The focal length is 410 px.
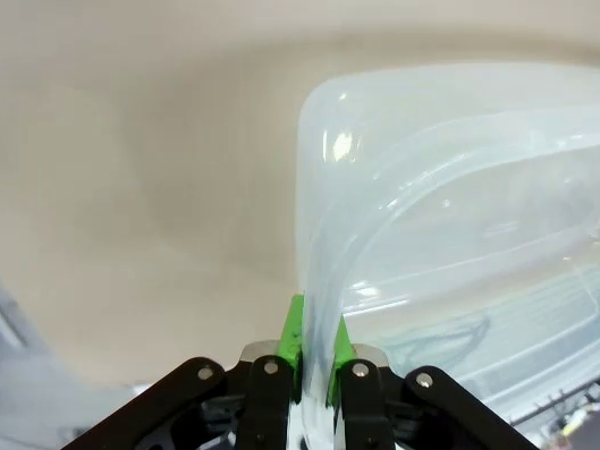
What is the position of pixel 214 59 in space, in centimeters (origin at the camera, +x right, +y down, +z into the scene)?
(-3.9, -7.6, 17.7)

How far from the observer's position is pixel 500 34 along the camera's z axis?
0.646 feet

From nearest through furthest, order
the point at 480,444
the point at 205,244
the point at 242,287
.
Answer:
the point at 480,444 < the point at 205,244 < the point at 242,287

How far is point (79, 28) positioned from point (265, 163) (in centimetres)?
11.7

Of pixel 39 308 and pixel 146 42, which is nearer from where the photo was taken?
pixel 146 42

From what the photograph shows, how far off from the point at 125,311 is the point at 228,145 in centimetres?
14.0

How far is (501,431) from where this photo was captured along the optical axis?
8.5 centimetres

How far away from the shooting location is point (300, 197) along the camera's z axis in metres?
0.228

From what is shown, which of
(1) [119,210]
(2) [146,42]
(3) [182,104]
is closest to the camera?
(2) [146,42]

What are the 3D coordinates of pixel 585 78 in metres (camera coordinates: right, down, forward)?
(0.198, -0.100, 0.223)

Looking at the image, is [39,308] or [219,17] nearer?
[219,17]

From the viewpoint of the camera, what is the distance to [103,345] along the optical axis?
10.84 inches

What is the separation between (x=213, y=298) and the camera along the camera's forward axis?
26.9 cm

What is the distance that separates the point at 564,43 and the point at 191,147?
0.237 meters

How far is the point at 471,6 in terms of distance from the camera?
18.4 cm

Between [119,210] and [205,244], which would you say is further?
[205,244]

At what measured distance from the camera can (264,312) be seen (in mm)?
289

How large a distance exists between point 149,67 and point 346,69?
9.5cm

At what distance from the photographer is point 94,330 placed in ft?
0.867

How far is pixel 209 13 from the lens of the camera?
16.3 centimetres

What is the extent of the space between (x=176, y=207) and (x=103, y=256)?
2.30 inches

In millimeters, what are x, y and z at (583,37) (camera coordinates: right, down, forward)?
(189, -123, 206)

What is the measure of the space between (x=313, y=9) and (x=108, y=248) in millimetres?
174
